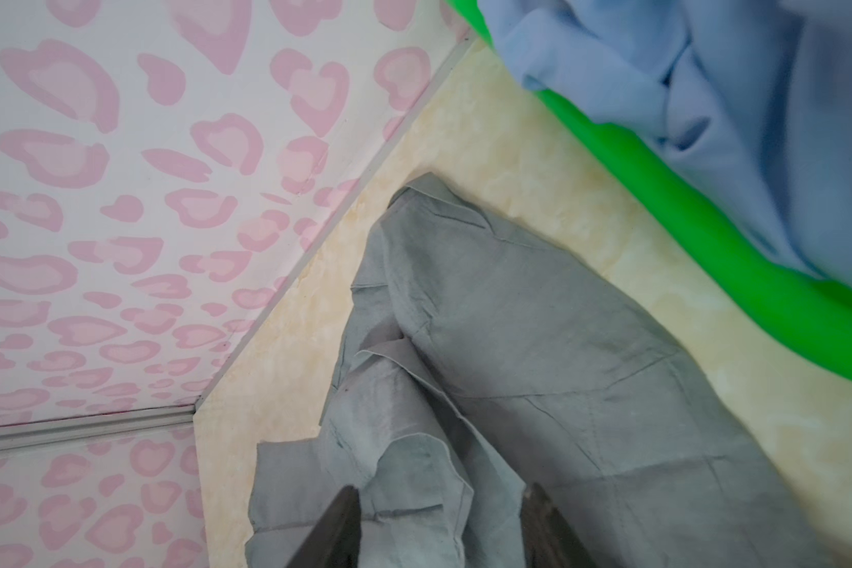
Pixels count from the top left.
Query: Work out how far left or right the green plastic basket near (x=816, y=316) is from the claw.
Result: 0.114 metres right or so.
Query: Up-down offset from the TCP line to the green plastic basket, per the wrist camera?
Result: Should be 0.040 metres up.
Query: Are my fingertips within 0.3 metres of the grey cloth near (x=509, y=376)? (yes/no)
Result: Yes.
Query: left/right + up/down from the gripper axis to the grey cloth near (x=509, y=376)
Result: It's 0.059 metres right and 0.076 metres down.
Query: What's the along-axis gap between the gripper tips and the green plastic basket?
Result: 0.027 metres ahead.
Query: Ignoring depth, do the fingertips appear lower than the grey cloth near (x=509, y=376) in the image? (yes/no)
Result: Yes.
